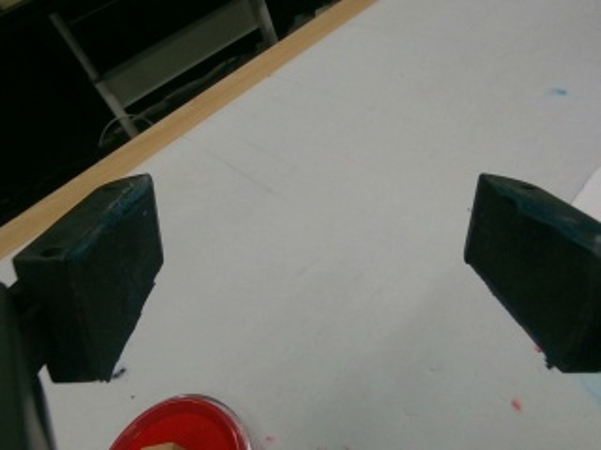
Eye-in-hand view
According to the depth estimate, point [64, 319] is 6.9 centimeters from the camera.
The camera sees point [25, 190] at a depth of 162.5 centimeters.
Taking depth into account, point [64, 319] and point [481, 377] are 17.9 centimeters apart.
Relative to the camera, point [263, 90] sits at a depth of 42.7 centimeters.
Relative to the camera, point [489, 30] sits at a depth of 38.4 centimeters.
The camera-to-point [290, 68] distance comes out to 44.6 centimeters.
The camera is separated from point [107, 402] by 23.1 centimeters.
